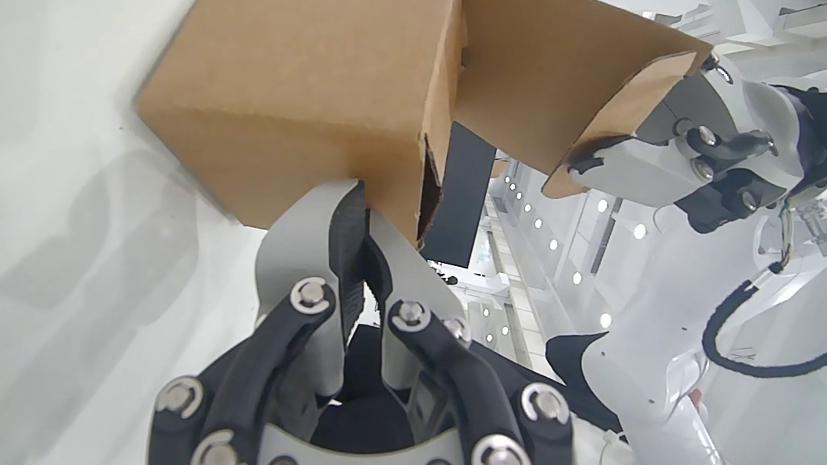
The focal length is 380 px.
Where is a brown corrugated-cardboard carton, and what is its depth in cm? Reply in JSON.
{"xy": [311, 65], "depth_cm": 10.6}
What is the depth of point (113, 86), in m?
0.10
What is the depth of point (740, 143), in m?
0.13
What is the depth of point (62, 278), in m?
0.09
